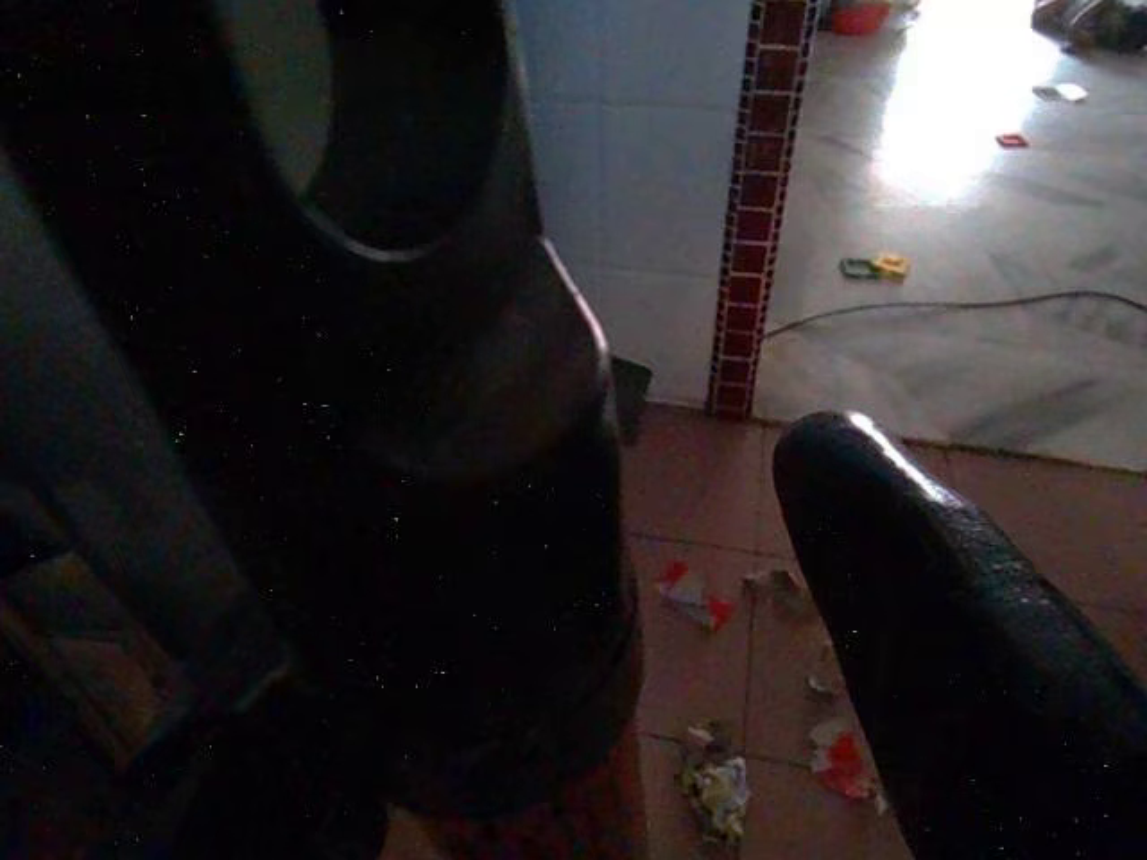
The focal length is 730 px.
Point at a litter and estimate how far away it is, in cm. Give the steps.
Pixel: (683, 586)
Opposite edges: (663, 574), (727, 619)
Size in pixels = sqrt((727 - 663)^2 + (619 - 574)^2) = 78 px
Actual size ≈ 10.0 cm
Depth = focal length * actual size / size in pixels = 730 * 10.0 / 78 = 93.6 cm
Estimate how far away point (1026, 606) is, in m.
0.062
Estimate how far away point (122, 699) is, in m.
0.673
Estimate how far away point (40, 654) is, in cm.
61.4
